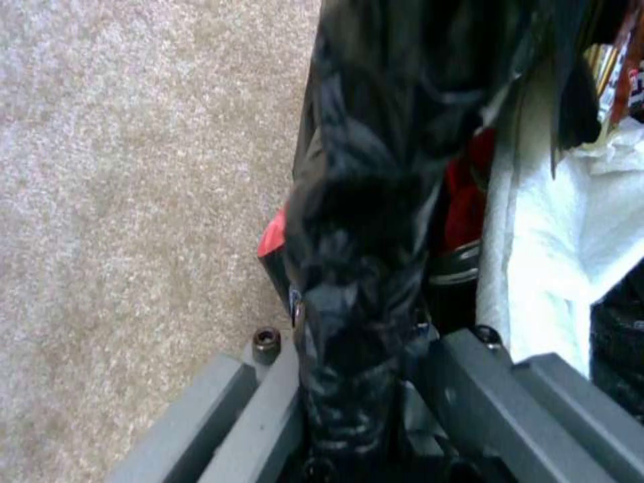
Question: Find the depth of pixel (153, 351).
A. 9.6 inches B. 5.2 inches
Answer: A

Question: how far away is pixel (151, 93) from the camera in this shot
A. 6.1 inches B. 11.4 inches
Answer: B

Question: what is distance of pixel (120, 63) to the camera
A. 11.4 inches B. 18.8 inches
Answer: A

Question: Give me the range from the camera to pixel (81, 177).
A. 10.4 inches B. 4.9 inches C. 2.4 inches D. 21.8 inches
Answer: A

